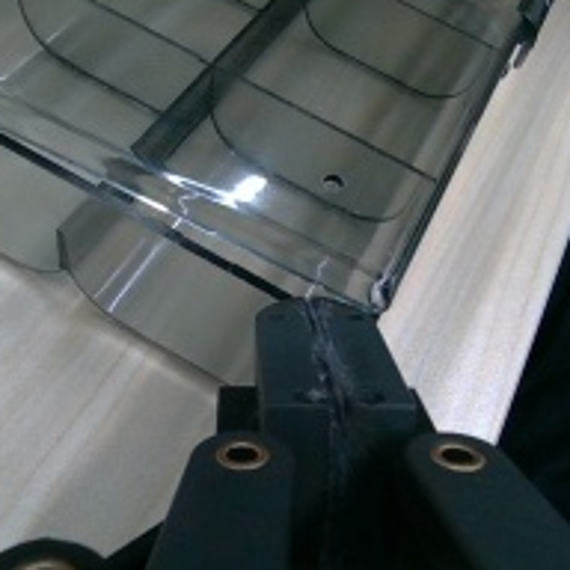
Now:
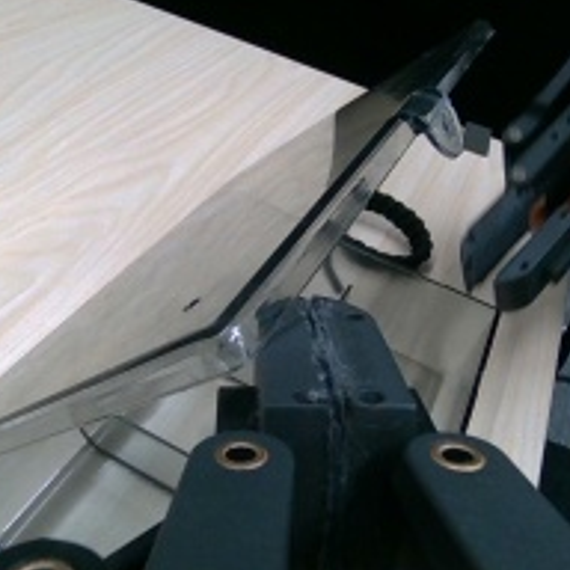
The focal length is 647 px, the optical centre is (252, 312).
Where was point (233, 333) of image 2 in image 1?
moved
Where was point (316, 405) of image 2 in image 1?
on the gripper
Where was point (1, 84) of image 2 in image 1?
out of view
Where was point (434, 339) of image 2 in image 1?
out of view
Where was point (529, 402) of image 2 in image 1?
out of view
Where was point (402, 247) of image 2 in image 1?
out of view
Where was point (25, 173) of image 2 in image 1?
out of view
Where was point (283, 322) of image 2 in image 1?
on the gripper
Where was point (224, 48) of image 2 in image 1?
out of view
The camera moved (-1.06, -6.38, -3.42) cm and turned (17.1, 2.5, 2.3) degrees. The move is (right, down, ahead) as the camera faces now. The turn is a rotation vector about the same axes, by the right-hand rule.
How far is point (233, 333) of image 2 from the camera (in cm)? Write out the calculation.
Same point in image 1: it moved, so can't triangulate
Depth by eye ≈ 8.7 cm
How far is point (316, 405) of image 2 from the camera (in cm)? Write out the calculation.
Same point in image 1: it moves with the camera, so can't triangulate
Depth by eye ≈ 8.1 cm
